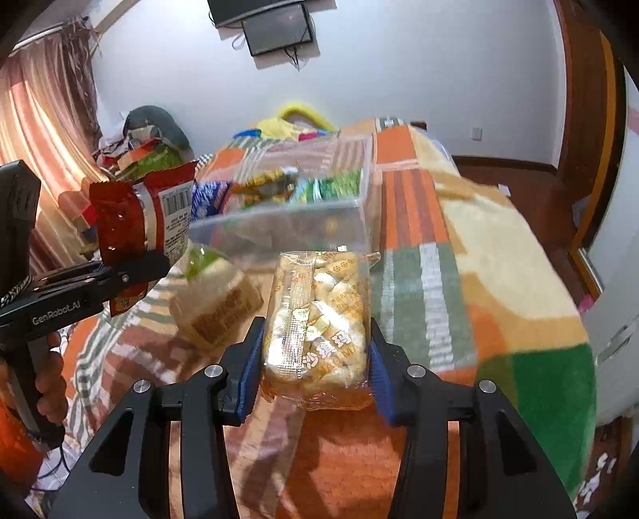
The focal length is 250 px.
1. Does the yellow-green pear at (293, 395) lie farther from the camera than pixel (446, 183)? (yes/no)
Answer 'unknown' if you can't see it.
unknown
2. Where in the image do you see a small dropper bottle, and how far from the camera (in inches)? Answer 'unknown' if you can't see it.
unknown
3. Locate the blanket with one point. Answer 'unknown' if you can't see it.
(499, 256)
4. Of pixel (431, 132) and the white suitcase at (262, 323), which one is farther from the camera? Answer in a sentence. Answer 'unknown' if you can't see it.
unknown
